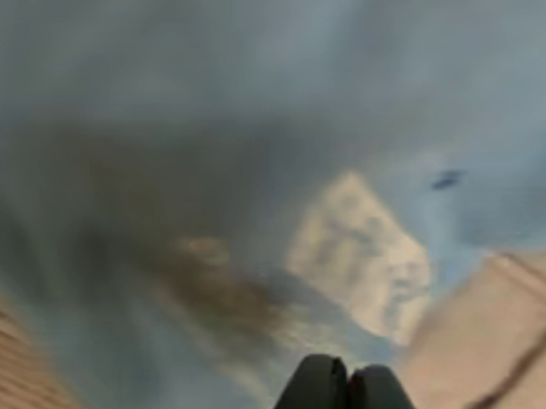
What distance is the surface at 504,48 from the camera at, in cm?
12.4 centimeters, roughly.

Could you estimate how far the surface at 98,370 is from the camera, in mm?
The depth is 135 millimeters.

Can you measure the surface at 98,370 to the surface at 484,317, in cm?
I'd say 7.4 centimeters.

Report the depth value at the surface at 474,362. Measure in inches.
Looks like 6.5 inches.

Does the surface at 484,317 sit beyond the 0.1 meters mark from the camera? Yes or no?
Yes.

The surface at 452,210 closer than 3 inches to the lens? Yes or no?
No.

